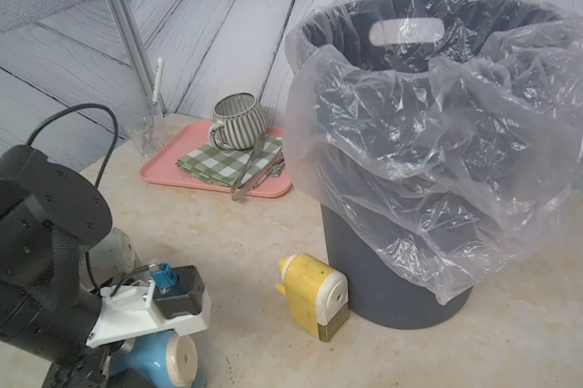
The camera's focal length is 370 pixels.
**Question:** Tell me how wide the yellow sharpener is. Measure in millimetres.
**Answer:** 92 millimeters

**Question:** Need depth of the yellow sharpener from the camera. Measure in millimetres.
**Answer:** 383 millimeters

